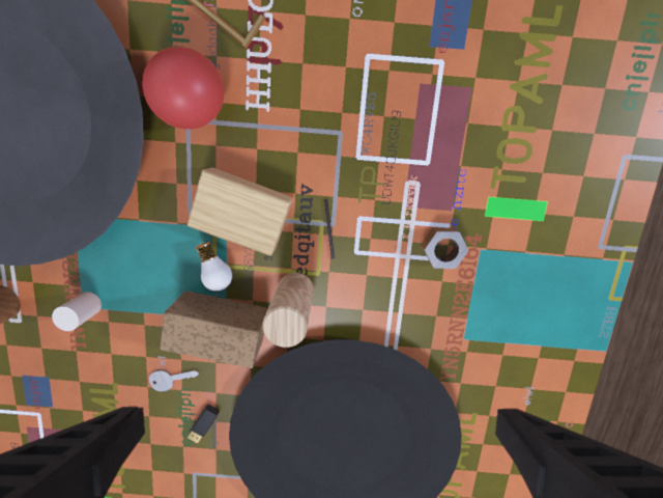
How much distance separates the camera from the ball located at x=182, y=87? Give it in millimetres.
Roughly 270 millimetres from the viewpoint.
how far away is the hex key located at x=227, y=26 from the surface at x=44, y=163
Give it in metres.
The distance is about 0.194 metres.
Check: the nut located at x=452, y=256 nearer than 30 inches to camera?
Yep.
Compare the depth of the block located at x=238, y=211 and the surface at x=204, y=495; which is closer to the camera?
The block located at x=238, y=211 is in front.
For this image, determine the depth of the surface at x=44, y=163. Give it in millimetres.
Approximately 337 millimetres.
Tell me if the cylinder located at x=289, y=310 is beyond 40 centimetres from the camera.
Nope.
